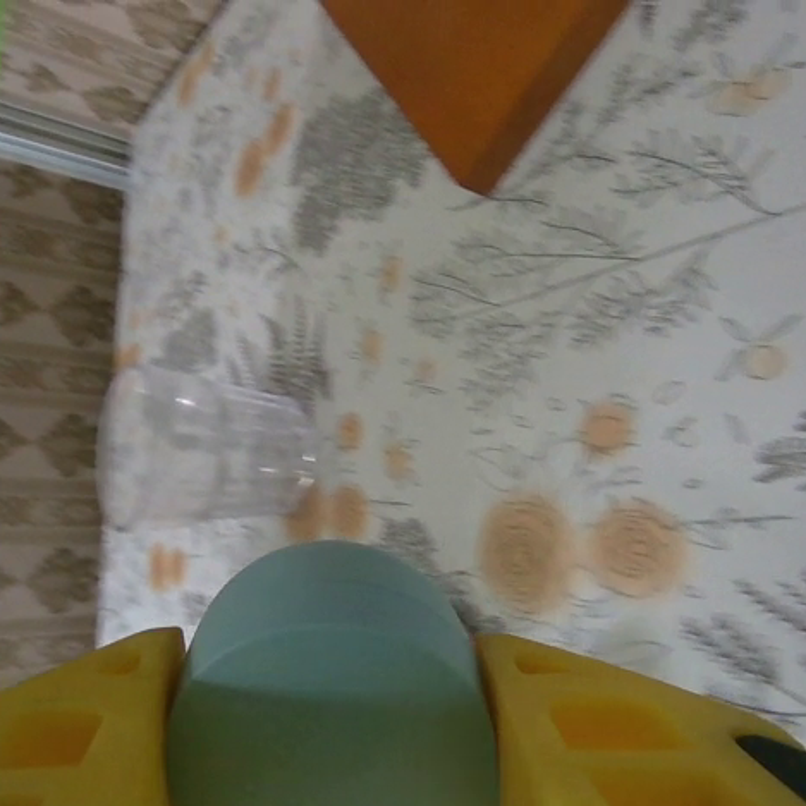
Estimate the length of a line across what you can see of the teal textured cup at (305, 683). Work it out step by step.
Physical span ≈ 3.3 cm
Edges: (181, 683), (480, 683)
Apparent span = 480 − 181 = 299 px
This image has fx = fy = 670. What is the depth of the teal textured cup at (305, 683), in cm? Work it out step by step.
Depth = focal length × physical span ÷ apparent span = 670 × 3.3 ÷ 299 = 7.4 cm
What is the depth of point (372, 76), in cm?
34.1
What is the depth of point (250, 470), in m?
0.330
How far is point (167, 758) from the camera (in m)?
0.061
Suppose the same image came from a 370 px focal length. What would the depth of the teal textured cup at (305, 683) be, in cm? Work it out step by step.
Depth = focal length × physical span ÷ apparent span = 370 × 3.3 ÷ 299 = 4.1 cm
